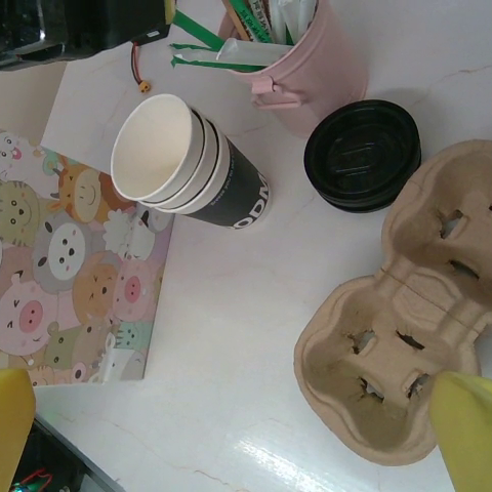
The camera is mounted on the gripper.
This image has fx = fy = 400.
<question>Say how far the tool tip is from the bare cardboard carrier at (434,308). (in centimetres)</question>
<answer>That's about 20.0 centimetres.</answer>
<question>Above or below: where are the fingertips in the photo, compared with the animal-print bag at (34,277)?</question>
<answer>The fingertips appear below the animal-print bag at (34,277) in the photo.</answer>
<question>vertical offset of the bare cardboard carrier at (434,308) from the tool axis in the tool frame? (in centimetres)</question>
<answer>Shift 7.4 centimetres down.</answer>
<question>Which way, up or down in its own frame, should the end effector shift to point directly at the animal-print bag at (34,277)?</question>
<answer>It's down in the gripper's frame.</answer>
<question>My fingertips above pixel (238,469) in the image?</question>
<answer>Yes.</answer>
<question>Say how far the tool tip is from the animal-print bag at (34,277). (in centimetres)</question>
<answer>That's about 28.7 centimetres.</answer>
